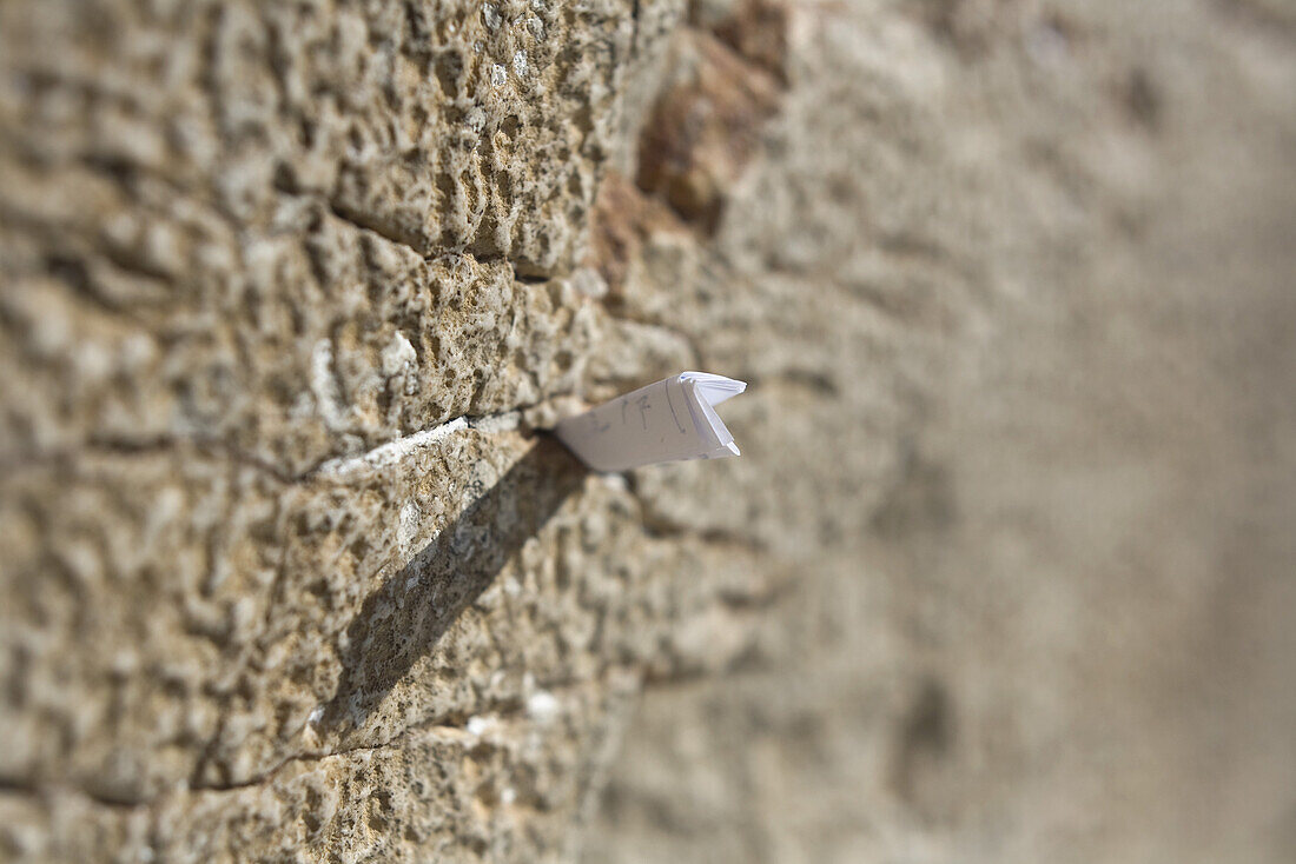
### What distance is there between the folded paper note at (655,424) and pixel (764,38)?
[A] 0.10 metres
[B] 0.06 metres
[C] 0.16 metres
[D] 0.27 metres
C

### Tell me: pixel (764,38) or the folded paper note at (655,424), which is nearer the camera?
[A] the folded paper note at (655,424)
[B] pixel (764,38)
A

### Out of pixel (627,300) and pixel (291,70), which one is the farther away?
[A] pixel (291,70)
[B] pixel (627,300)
B

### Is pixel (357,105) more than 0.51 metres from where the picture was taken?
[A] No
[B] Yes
A

